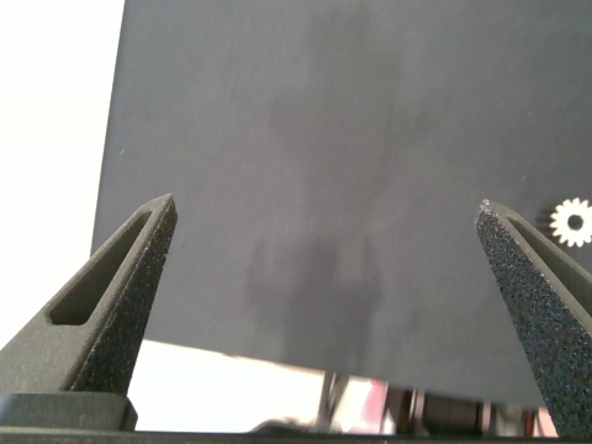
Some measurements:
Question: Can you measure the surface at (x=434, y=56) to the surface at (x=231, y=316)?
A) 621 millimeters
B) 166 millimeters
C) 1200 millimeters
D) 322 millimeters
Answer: D) 322 millimeters

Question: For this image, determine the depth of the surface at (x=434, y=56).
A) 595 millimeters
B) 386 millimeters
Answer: B) 386 millimeters

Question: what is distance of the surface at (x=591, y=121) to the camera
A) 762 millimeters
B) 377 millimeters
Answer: B) 377 millimeters

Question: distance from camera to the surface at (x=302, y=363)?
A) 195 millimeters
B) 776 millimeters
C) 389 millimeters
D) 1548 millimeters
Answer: C) 389 millimeters

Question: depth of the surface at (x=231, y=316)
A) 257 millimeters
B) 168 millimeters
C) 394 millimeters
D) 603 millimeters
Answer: C) 394 millimeters

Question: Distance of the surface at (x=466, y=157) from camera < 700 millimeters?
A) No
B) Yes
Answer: B) Yes

